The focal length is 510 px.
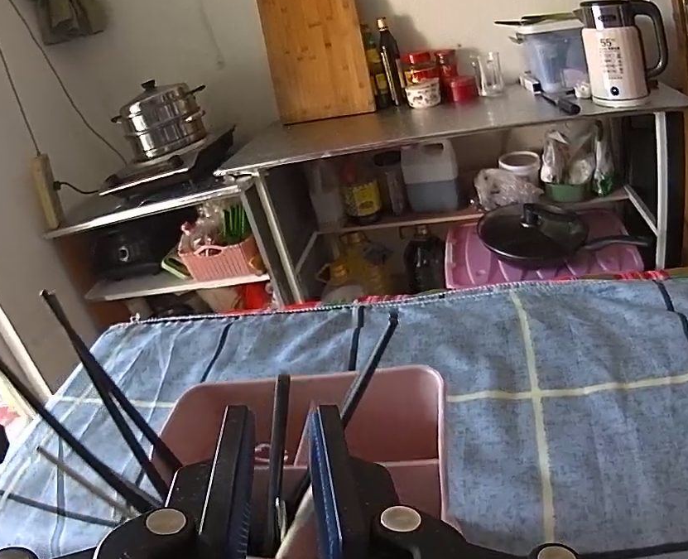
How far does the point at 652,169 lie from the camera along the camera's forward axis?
1.180 meters

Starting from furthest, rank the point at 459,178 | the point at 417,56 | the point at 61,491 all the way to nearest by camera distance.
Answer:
the point at 459,178
the point at 417,56
the point at 61,491

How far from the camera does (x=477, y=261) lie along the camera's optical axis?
1354 millimetres

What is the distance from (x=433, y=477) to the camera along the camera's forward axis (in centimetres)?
22.3

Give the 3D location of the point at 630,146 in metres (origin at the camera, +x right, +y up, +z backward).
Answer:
(0.854, 0.390, -1.297)

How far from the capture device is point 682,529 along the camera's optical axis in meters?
0.246

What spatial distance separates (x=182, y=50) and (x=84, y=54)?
407 millimetres

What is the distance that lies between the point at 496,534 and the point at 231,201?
1.206 meters

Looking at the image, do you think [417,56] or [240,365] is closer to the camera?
[240,365]

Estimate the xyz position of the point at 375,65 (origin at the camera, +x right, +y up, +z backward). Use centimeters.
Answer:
(10.6, 63.5, -142.3)

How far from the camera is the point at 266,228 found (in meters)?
1.310

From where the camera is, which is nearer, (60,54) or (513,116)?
(513,116)

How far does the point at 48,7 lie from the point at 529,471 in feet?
6.236

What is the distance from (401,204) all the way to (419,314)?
1.067 m

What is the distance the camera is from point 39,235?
137.5cm

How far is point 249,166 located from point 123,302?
0.787m

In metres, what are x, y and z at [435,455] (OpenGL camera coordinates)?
(0.052, -0.096, -0.269)

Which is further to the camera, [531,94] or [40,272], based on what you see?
[40,272]

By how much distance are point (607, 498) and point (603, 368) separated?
13.4cm

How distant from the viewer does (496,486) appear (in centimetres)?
32.8

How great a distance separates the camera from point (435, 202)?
1.507 meters

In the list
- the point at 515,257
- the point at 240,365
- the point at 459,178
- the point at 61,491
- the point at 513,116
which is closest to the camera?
the point at 61,491

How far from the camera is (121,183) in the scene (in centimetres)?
132.3
